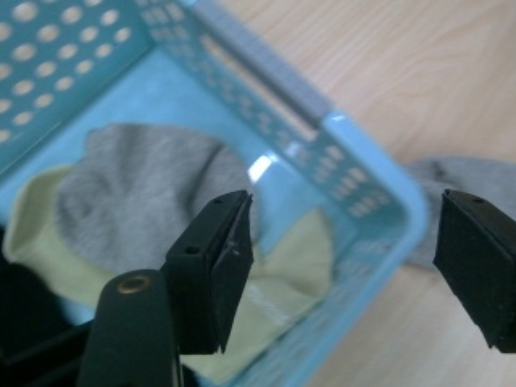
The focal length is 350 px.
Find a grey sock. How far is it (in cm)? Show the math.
Position in the image: (150, 173)
Endpoints: (69, 245), (202, 135)
Apparent size = √((202 - 69)² + (245 - 135)²) = 173 px
True size ≈ 9.7 cm
Distance = focal length · true size / apparent size = 350 · 9.7 / 173 = 19.6 cm
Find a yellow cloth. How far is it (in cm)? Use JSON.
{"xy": [291, 276], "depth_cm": 20.6}
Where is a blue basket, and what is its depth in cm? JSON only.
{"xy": [84, 63], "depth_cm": 20.7}
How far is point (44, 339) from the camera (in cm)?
19.4
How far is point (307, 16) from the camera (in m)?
0.253
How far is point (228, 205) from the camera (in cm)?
9.2
